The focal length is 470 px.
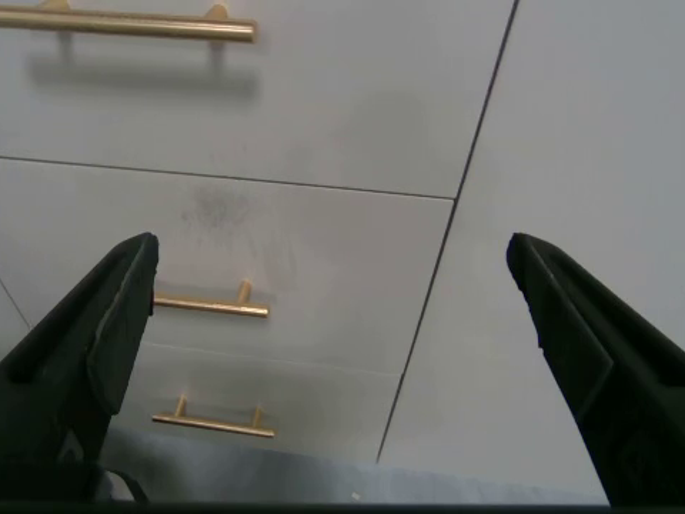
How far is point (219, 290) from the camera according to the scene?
1.373ft

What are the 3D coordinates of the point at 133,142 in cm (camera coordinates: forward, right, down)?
(30.6, -14.3, -7.9)

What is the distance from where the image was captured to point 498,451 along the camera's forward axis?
0.638 m

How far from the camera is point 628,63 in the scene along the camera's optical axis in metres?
0.260

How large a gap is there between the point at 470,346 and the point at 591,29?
296 mm

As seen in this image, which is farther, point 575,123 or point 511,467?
point 511,467

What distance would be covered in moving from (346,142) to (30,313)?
0.389 m

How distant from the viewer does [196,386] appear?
0.553m

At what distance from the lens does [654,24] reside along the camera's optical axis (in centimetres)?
24.5

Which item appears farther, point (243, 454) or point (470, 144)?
point (243, 454)

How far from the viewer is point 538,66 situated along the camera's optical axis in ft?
0.862

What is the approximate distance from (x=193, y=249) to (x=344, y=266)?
0.127 metres

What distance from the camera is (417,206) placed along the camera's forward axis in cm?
33.8

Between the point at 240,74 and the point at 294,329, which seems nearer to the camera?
the point at 240,74

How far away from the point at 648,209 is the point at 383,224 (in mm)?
178

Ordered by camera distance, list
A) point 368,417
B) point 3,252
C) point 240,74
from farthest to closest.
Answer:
1. point 368,417
2. point 3,252
3. point 240,74

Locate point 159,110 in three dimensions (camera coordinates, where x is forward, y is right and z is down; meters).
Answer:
(0.288, -0.118, -0.094)

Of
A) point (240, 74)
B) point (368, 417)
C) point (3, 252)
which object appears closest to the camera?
point (240, 74)

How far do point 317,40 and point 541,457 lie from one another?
2.009 feet

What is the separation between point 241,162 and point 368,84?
10.1 centimetres

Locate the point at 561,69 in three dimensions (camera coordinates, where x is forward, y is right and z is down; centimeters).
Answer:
(26.3, 11.8, -10.3)

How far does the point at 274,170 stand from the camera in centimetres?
32.0

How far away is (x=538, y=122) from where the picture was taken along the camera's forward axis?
0.288 m
